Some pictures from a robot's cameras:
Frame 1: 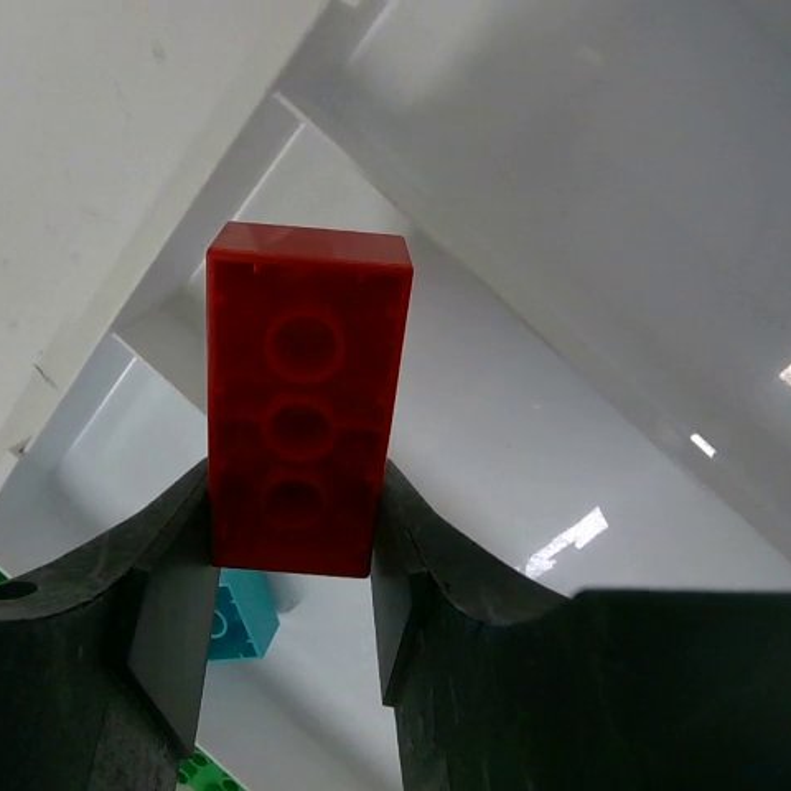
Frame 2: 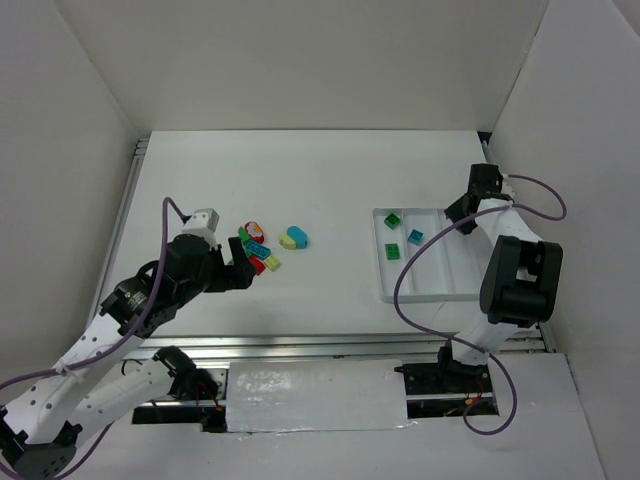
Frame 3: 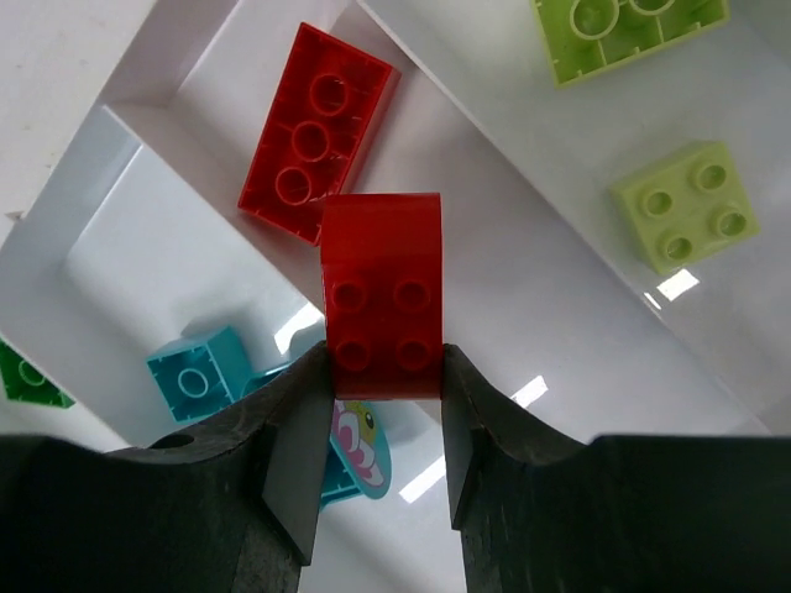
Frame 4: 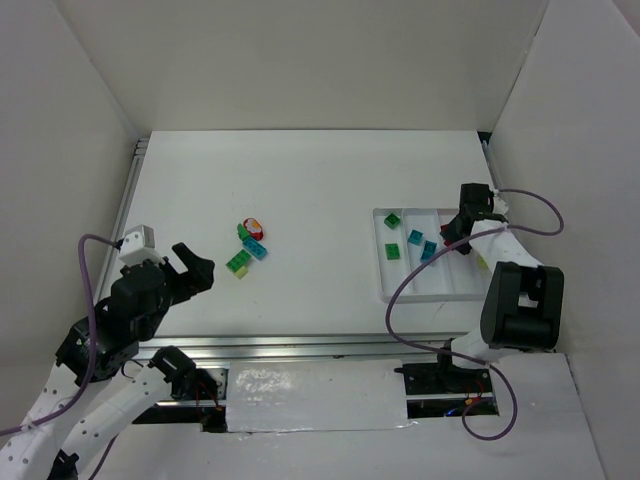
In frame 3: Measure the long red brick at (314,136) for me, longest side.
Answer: Roughly 63 millimetres at its longest.
